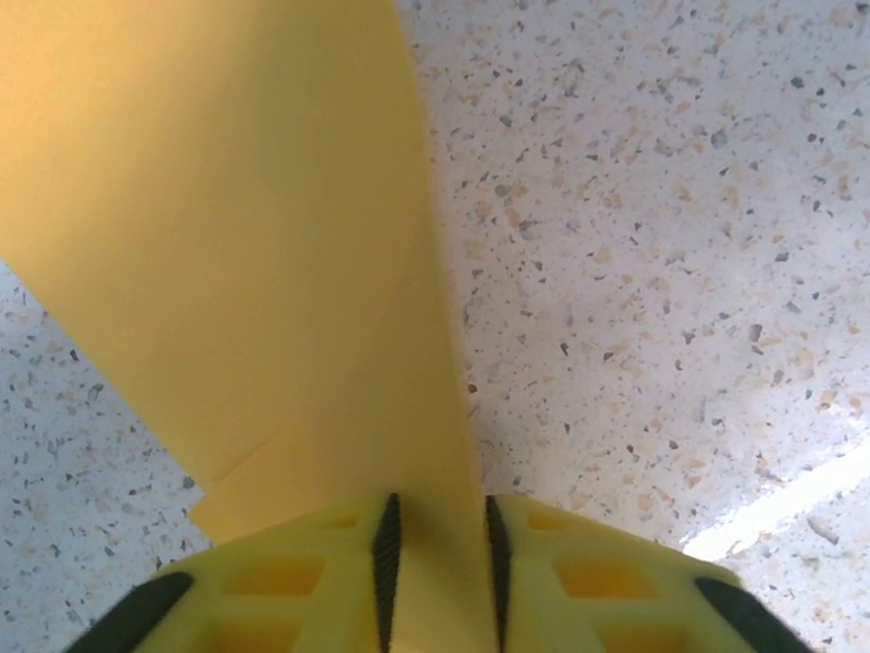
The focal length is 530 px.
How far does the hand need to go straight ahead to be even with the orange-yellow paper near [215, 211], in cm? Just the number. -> 6.2
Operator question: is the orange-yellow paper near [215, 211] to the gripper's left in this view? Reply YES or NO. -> YES.
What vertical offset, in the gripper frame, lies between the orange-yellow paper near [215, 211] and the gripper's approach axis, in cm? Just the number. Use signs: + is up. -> 3.8
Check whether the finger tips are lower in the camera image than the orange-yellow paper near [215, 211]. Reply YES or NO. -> YES.
